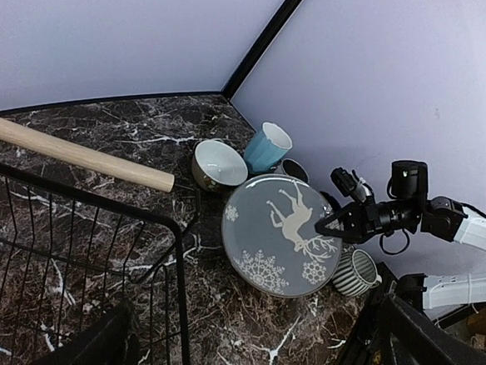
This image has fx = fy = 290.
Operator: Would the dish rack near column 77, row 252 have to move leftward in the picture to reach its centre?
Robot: no
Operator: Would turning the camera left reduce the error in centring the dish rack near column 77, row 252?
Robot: yes
